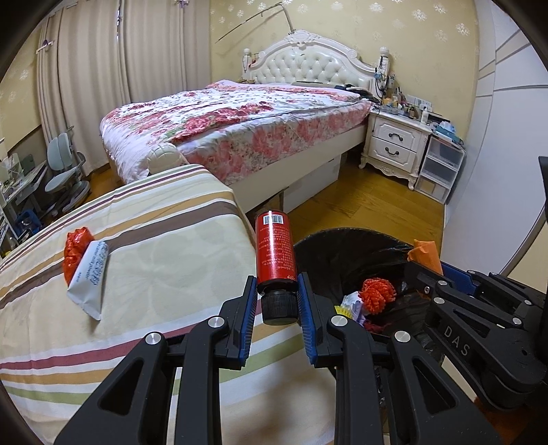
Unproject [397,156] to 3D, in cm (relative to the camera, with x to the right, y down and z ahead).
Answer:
(96.2, -59.2, 141.0)

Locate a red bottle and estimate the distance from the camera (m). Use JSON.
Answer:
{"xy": [274, 252], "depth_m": 0.117}

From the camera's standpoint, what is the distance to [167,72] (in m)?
1.871

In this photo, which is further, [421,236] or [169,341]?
[421,236]

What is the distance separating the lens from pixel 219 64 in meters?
2.361

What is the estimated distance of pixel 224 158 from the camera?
0.635 meters

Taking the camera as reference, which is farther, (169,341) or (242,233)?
(242,233)

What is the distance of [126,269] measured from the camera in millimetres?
180

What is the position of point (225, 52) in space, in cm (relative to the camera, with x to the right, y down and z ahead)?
(-77.5, -266.0, 223.9)

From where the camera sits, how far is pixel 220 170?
0.649m

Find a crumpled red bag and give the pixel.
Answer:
(76, 248)

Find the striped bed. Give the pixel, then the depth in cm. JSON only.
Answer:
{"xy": [144, 246], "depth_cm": 20.4}

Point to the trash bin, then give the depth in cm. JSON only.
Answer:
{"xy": [346, 239], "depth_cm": 33.3}

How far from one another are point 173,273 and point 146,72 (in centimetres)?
290.2

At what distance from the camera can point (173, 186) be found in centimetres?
30.6

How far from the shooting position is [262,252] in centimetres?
12.0

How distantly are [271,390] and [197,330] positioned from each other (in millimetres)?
85

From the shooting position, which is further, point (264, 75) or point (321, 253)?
point (264, 75)

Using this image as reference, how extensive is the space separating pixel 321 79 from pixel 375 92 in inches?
23.26

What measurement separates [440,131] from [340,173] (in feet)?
3.062

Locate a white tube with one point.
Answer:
(88, 285)

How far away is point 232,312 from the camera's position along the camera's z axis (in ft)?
0.287
